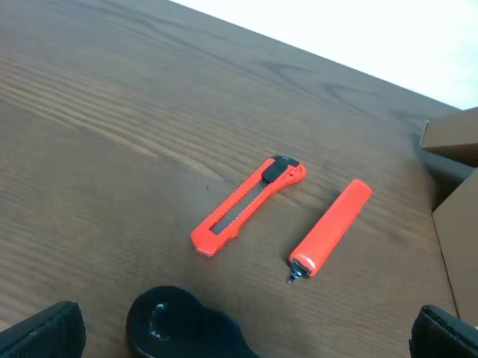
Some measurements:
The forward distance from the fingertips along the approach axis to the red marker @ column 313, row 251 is 0.142 meters.
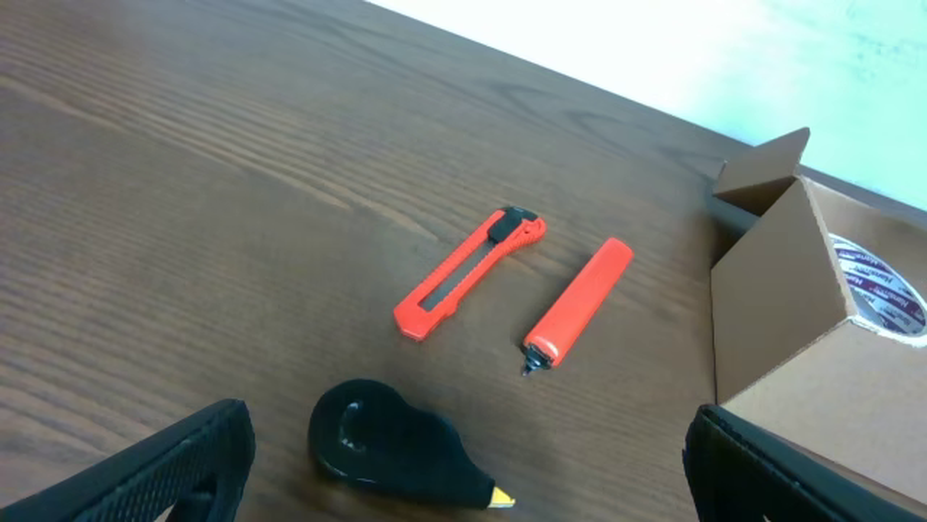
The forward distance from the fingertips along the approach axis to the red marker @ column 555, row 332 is 0.142 meters.
